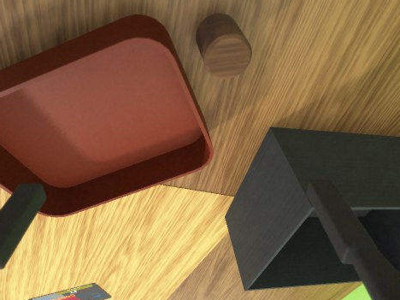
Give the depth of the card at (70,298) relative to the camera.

0.377 metres.

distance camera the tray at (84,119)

0.189 metres.

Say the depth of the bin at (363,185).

0.202 metres.

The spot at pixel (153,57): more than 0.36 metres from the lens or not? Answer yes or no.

No.

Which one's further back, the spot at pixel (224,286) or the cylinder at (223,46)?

The spot at pixel (224,286).

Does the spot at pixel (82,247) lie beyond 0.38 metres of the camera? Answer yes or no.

No.

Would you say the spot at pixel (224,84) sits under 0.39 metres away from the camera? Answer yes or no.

Yes.

